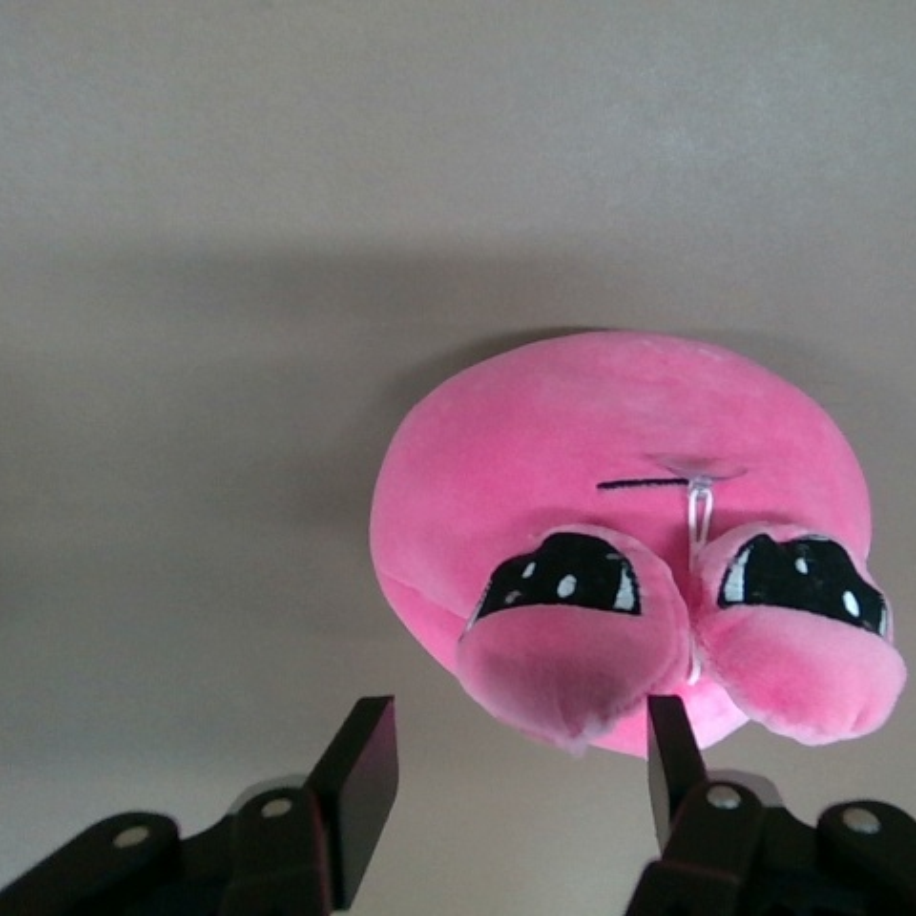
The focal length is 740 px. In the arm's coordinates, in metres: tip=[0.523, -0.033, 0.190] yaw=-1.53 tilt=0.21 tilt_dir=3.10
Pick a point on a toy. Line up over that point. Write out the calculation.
Toy: at (617, 516)
Spot straight below the gripper: (522, 716)
Error right in the image ~ 0.024 m
Error up in the image ~ 0.029 m
Image right, in the arm's axes = (cos(yaw), sin(yaw)) = (cos(-1.53), sin(-1.53)) = (0.041, -0.999)
Image up, in the arm's axes = (-sin(yaw), cos(yaw)) = (0.999, 0.041)
Move = error right * image right + error up * image up = 0.024 * (0.041, -0.999) + 0.029 * (0.999, 0.041) = (0.030, -0.023) m
New position = tip + move = (0.523, -0.033) + (0.030, -0.023) = (0.553, -0.056) m
Length of the move = sqrt(0.030**2 + (-0.023)**2) = 0.038 m
Lined up already (within 0.02 m)? 0.038 >= 0.02, so no
